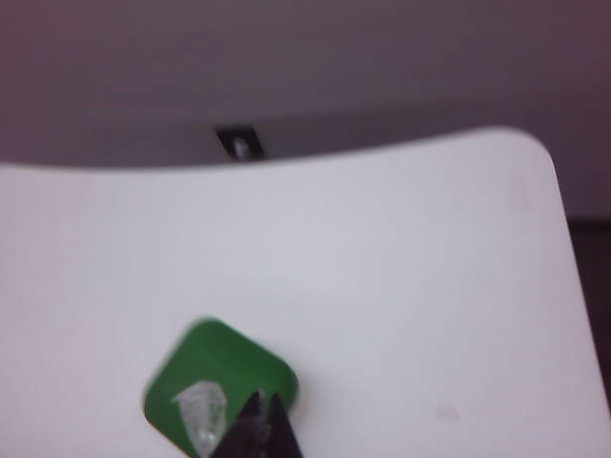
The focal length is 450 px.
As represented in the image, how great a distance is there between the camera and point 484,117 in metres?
0.817

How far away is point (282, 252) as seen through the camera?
44.7 centimetres

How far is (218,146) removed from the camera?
3.352 feet

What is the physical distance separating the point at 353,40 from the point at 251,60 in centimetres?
18.8

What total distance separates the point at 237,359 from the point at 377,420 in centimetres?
11.6

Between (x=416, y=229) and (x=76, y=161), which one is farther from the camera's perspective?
(x=76, y=161)

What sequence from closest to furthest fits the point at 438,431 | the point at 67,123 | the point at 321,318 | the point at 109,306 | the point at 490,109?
1. the point at 438,431
2. the point at 321,318
3. the point at 109,306
4. the point at 490,109
5. the point at 67,123

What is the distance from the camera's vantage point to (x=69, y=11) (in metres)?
0.782

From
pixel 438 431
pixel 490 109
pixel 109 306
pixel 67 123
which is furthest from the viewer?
pixel 67 123

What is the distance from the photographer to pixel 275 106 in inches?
34.88

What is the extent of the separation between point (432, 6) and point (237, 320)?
538 millimetres

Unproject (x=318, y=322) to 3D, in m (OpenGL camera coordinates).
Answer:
(0.012, -0.083, -0.397)

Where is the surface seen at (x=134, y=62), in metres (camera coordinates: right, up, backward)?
(-0.326, 0.317, -0.856)

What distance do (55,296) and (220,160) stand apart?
24.66 inches

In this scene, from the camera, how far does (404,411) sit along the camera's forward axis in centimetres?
34.1

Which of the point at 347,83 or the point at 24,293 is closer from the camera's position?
the point at 24,293

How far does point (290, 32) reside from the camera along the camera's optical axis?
74.0 centimetres

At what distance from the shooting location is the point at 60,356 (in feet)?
1.462

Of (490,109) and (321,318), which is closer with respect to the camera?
(321,318)

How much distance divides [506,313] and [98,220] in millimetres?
453

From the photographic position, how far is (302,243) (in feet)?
1.464

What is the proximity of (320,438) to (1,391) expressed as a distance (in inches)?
12.58

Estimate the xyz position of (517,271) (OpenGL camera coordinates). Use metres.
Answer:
(0.177, -0.035, -0.376)
